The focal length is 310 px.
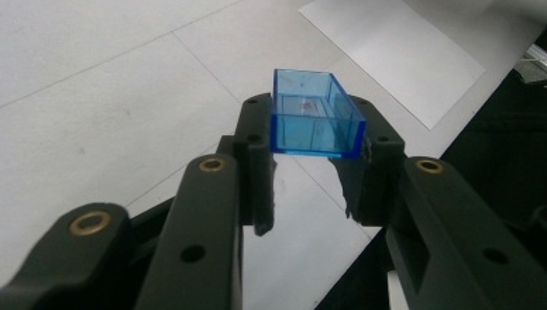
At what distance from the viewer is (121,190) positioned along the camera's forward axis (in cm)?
17.1

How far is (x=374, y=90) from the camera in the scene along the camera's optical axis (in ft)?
0.778

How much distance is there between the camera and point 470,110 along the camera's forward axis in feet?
0.813

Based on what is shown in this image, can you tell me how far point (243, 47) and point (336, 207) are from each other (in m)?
0.137

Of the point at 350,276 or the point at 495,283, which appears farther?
the point at 350,276

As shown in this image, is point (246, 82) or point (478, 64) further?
point (478, 64)

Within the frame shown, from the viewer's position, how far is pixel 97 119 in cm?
18.6

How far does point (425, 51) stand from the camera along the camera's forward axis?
0.269 m

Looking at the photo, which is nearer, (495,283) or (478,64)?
(495,283)

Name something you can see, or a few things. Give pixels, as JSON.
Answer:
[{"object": "blue cap", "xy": [312, 113]}]

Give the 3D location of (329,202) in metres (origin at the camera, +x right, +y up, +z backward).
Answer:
(0.035, -0.029, -0.191)

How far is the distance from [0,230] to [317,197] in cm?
16.5

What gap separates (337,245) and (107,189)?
13.3 centimetres

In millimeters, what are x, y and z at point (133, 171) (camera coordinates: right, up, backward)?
(-80, -9, -177)

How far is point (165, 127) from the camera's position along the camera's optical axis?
0.192 metres

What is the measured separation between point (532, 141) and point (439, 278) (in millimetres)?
250

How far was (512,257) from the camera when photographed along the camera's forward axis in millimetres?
52

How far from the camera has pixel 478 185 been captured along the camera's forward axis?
0.225 meters
